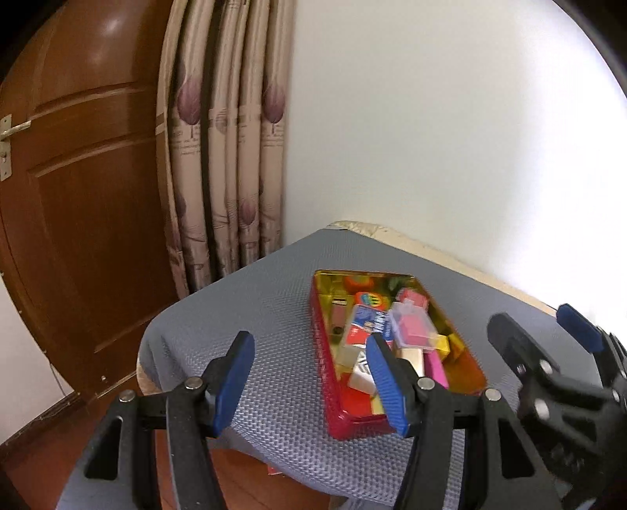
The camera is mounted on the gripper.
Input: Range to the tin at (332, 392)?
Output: About 20.9 cm from the camera.
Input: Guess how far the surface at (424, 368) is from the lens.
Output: 25.1 cm, roughly.
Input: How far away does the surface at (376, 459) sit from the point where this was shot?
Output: 18.2 cm or so.
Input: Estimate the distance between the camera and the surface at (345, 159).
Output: 65.2 cm or so.
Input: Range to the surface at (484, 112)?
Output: It's 36.1 cm away.
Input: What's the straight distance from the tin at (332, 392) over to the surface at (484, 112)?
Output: They're about 63.8 cm apart.
